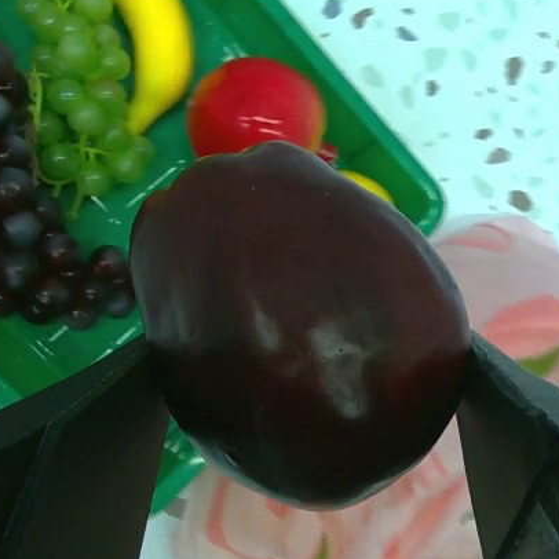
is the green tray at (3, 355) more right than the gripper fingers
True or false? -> false
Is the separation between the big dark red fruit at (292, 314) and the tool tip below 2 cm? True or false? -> false
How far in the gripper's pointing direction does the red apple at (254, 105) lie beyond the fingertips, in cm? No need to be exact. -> ~16 cm
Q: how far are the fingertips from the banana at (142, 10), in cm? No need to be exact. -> ~24 cm
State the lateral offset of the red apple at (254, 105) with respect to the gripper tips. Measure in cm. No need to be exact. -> 4 cm left
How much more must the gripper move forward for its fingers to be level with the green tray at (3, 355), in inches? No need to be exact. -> ~2 in
